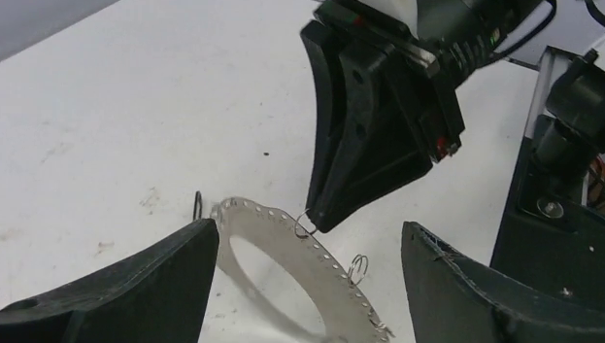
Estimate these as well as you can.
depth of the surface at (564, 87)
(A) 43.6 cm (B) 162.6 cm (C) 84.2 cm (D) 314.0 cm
(A) 43.6 cm

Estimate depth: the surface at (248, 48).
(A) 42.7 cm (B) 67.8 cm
(B) 67.8 cm

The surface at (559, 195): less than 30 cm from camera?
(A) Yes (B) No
(B) No

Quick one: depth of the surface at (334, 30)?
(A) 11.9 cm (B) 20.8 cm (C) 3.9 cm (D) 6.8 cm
(B) 20.8 cm

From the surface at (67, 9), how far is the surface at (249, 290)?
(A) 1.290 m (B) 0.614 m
(B) 0.614 m

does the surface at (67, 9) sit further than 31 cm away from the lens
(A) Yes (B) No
(A) Yes

